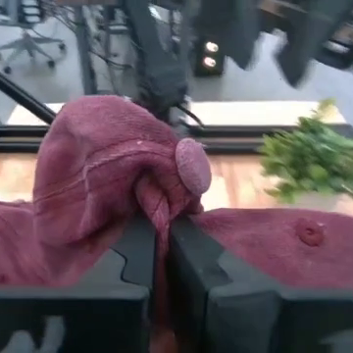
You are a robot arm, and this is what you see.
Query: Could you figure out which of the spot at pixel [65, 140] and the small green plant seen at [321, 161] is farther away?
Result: That's the small green plant seen at [321, 161].
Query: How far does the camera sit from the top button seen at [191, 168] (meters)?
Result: It's about 0.09 meters away.
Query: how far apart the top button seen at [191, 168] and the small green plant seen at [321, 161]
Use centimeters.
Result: Just about 39 centimeters.
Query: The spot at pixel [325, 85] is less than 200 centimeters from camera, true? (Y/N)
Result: N.
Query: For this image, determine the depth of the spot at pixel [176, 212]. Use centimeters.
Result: I'd estimate 9 centimeters.
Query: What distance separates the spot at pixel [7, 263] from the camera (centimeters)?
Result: I'd say 26 centimeters.
